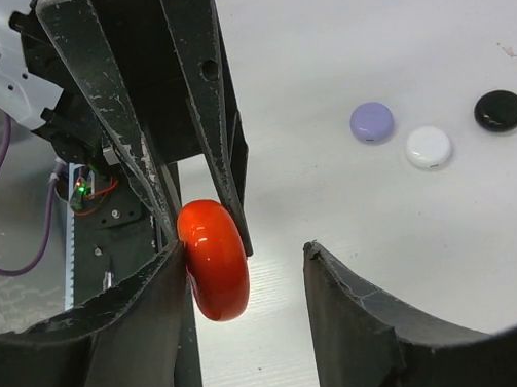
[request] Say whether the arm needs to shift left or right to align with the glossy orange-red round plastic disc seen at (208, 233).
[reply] left
